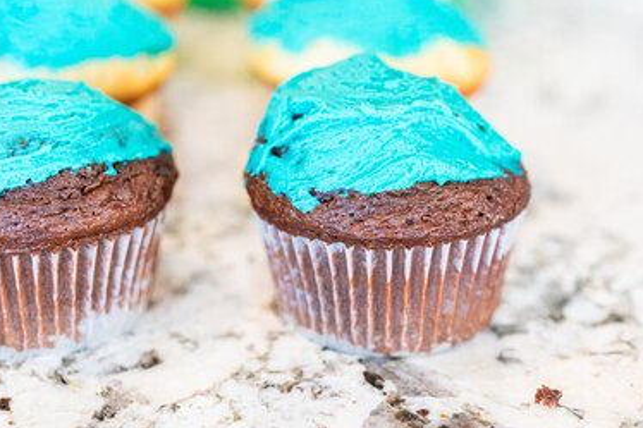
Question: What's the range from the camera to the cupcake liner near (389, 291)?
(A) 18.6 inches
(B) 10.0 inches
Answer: (A)

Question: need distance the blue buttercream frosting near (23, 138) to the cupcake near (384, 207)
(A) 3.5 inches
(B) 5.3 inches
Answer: (A)

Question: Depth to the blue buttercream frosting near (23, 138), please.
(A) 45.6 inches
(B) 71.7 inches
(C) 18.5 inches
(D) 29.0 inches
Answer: (C)

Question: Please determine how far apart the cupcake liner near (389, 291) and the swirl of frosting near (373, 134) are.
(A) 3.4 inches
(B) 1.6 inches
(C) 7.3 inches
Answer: (B)

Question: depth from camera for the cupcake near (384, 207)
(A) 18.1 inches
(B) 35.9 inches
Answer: (A)

